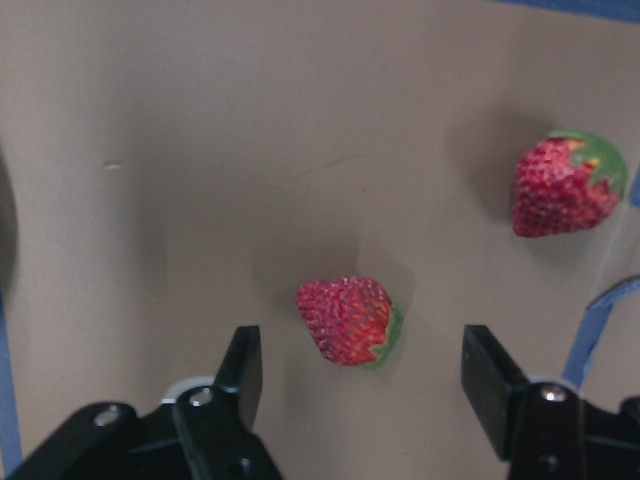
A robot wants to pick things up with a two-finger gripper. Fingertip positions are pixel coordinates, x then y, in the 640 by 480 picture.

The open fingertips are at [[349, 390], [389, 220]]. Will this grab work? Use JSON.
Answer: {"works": true}

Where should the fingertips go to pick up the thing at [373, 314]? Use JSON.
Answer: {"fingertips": [[329, 367], [371, 239]]}

